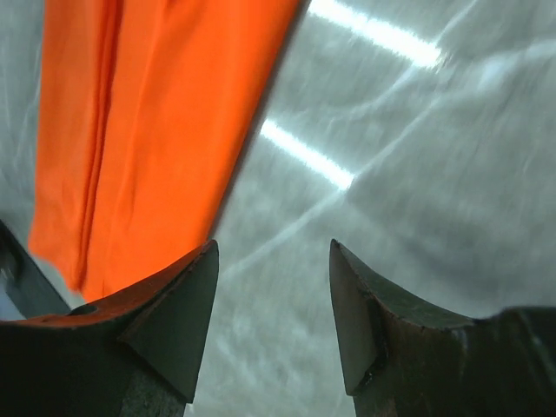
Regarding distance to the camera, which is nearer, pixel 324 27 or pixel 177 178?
pixel 324 27

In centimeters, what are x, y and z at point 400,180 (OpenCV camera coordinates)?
(5.9, -1.4, 17.4)

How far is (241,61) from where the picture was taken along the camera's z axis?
0.202 m

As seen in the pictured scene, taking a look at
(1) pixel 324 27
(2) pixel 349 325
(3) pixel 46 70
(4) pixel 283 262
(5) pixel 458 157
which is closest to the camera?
(2) pixel 349 325

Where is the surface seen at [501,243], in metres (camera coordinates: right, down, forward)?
(0.100, 0.017, 0.155)

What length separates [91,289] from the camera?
38.9 centimetres

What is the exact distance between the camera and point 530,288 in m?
0.153

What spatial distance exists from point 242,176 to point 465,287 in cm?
14.6

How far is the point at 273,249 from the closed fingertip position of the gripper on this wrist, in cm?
8.2

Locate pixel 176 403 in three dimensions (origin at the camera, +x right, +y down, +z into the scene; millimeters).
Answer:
(-30, 55, 94)

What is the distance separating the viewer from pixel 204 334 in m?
0.124

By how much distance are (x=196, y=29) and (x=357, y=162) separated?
13.5cm

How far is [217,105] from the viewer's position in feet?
0.724

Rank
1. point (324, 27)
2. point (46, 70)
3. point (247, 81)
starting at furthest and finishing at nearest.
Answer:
point (46, 70) → point (247, 81) → point (324, 27)

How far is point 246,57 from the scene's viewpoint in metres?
0.200

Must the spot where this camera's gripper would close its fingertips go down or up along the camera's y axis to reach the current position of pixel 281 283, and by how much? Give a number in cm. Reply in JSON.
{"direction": "down", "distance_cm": 3.4}

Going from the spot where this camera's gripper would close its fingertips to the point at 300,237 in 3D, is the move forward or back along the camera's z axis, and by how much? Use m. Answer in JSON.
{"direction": "forward", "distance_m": 0.066}

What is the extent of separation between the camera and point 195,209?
25.5cm

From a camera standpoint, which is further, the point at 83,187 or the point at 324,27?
the point at 83,187

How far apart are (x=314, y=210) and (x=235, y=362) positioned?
0.157 m

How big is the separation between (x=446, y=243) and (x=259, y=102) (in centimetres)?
13.3

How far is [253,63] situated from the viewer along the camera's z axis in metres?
0.198

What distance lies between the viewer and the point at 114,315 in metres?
0.070

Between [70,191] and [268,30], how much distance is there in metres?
0.289

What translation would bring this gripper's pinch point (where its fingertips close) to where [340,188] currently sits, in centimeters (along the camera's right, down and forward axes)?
(3.7, -2.9, 4.4)

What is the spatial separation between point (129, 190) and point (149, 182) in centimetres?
3.3

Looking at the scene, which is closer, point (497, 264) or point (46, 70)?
point (497, 264)
